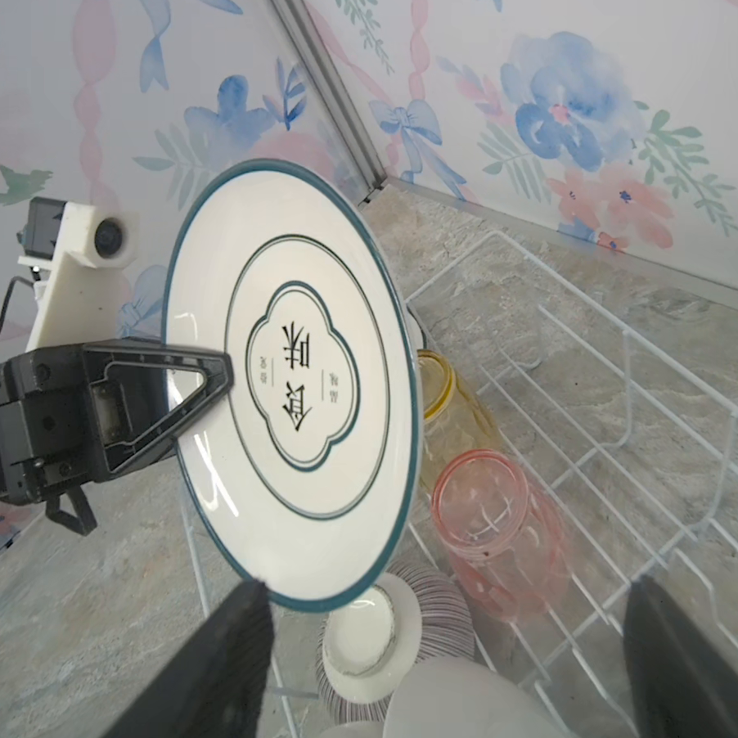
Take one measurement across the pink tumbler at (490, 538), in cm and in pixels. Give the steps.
Physical size ≈ 7.1 cm
Edges: (449, 556), (557, 510)
Size in pixels = √((557 - 449)² + (556 - 510)²) = 117 px
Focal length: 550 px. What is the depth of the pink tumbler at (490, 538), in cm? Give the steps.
Depth = focal length × physical size / size in pixels = 550 × 7.1 / 117 = 33.4 cm
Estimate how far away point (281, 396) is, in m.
0.248
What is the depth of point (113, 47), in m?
0.612
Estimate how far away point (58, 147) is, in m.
0.603
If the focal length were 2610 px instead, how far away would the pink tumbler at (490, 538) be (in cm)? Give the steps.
Depth = focal length × physical size / size in pixels = 2610 × 7.1 / 117 = 158.4 cm
